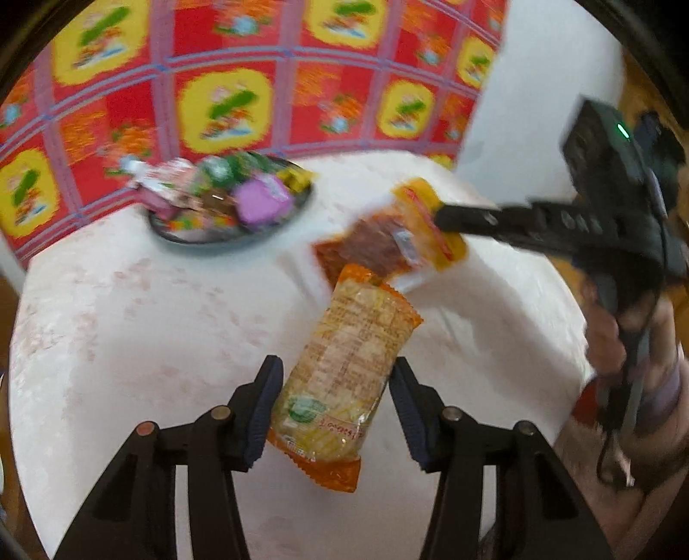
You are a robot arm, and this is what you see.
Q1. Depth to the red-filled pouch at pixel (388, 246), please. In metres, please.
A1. Its depth is about 0.168 metres.

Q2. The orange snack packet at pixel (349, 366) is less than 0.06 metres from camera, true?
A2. no

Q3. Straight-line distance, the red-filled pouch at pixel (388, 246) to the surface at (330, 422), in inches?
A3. approx 4.6 inches

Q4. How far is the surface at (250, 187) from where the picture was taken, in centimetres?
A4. The depth is 21.6 centimetres.

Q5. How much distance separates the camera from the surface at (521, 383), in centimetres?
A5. Close to 16.3 centimetres.

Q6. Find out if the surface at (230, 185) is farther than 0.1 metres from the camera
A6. yes

